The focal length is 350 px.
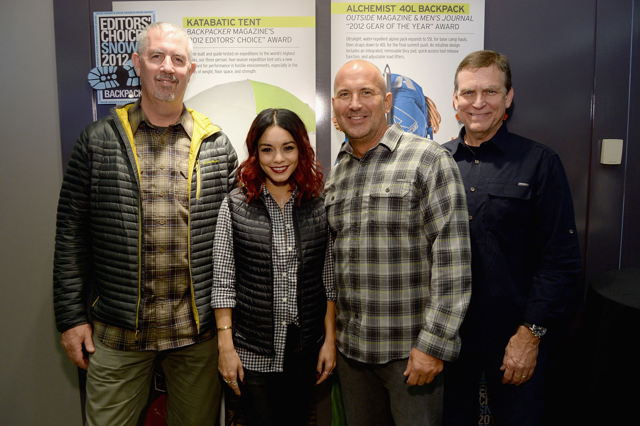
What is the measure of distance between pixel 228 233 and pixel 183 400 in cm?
94

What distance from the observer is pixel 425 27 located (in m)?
2.06

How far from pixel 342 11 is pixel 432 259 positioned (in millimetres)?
1559

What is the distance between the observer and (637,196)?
210 cm

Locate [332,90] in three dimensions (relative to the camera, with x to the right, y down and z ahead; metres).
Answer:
(0.07, -0.74, 2.11)

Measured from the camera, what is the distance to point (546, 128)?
2096mm

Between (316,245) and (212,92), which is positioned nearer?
(316,245)

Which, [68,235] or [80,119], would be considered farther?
[80,119]

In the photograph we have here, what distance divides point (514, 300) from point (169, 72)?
6.29ft

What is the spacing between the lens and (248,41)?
2096mm

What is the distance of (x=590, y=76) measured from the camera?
208 cm

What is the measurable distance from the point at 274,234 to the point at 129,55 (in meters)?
1.54

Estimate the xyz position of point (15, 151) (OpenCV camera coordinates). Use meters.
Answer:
(-1.89, -0.38, 2.15)

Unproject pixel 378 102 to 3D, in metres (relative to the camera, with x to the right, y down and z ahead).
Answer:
(0.26, -0.49, 1.55)

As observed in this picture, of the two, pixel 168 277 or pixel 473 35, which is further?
pixel 473 35

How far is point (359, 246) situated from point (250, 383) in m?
0.74

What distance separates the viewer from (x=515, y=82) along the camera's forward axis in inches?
82.0

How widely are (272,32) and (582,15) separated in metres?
1.84

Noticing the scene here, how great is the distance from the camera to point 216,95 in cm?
212

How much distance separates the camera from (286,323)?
4.82ft

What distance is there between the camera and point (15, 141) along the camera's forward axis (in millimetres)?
2152
